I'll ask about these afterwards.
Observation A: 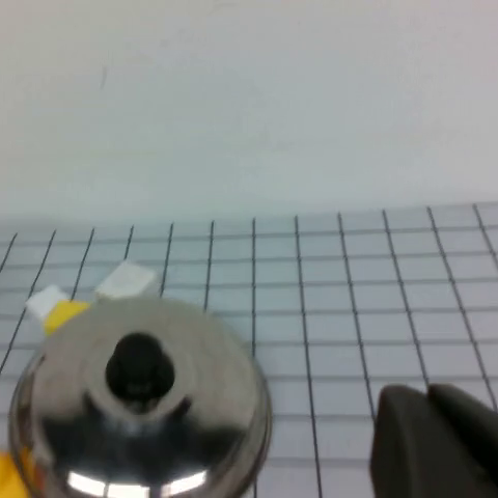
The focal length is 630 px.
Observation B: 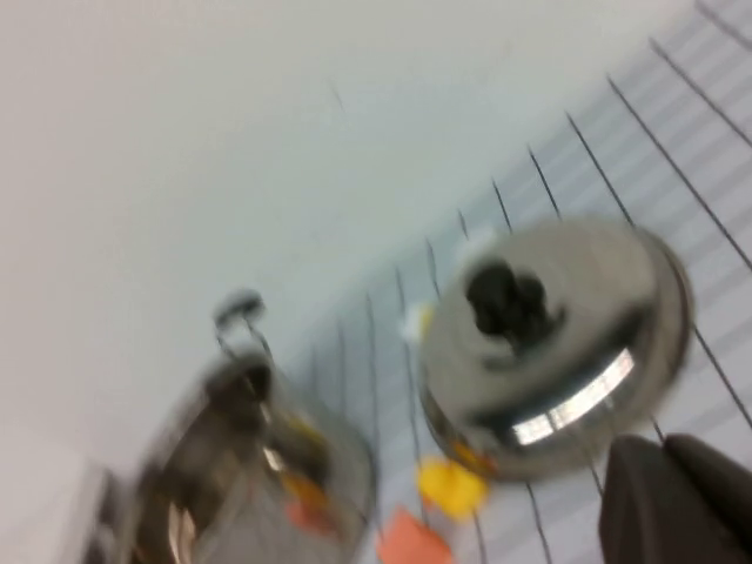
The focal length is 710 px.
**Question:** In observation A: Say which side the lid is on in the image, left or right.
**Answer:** left

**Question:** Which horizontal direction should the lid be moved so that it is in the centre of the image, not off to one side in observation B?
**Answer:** left

